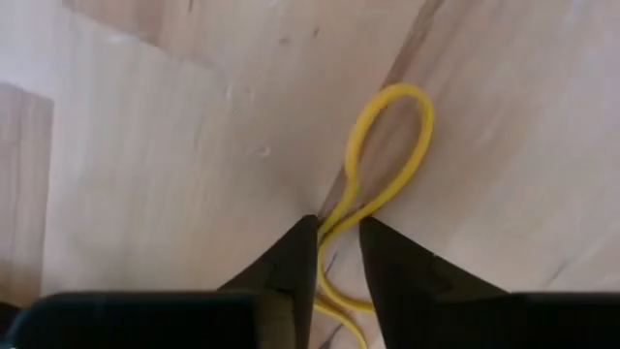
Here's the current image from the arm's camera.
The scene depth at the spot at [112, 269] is 0.120 metres.
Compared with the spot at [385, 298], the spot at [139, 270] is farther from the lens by 0.037 metres.
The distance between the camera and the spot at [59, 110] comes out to 0.095 metres.
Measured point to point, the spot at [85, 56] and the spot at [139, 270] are 0.077 metres apart.
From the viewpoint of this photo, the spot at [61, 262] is 0.122 metres away.
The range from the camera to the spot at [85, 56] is 0.088 metres.
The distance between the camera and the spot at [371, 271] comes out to 0.093 metres.
